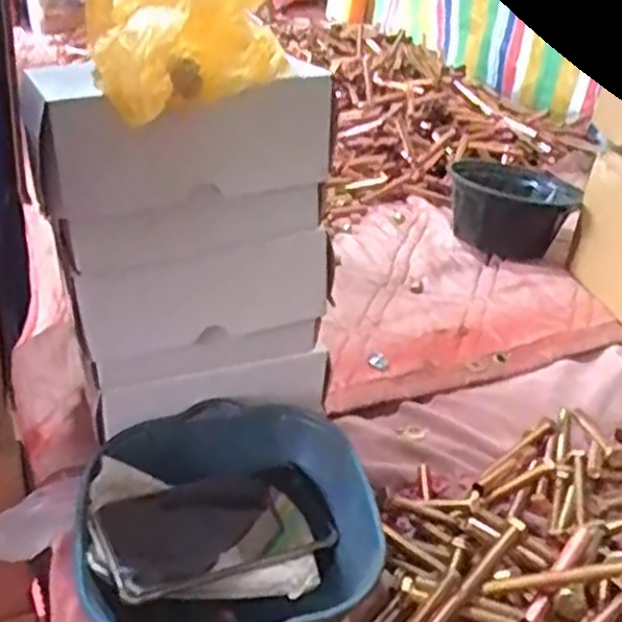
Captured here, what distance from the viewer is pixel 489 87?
1496 mm

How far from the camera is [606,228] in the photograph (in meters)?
0.844

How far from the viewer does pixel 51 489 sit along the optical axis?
52.8cm

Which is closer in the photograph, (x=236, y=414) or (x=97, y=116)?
(x=97, y=116)

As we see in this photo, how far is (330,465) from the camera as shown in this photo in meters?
0.541

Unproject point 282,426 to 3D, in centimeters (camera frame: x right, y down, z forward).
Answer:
(-2.2, 8.6, 56.8)

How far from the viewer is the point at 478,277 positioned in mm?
878

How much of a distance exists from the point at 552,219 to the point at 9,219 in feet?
2.155

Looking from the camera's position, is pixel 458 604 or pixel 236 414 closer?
pixel 458 604

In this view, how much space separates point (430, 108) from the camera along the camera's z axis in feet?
3.618

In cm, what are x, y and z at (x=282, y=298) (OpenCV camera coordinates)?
(-2.0, -0.8, 53.5)

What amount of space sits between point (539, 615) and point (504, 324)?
15.32 inches

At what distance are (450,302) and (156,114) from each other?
0.502 metres

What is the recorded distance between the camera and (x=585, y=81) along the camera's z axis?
1312 millimetres

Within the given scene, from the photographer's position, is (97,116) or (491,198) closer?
(97,116)

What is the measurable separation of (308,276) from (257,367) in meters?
0.082

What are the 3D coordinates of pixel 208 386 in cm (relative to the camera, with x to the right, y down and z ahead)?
(-7.6, 5.6, 55.8)

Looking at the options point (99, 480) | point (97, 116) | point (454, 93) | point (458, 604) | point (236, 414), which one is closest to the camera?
point (97, 116)

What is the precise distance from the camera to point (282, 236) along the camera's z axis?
51.6 centimetres

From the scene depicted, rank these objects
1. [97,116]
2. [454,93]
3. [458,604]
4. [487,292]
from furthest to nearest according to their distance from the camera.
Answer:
1. [454,93]
2. [487,292]
3. [458,604]
4. [97,116]

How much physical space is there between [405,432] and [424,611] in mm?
226

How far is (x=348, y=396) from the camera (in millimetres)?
691

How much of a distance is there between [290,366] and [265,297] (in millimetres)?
75
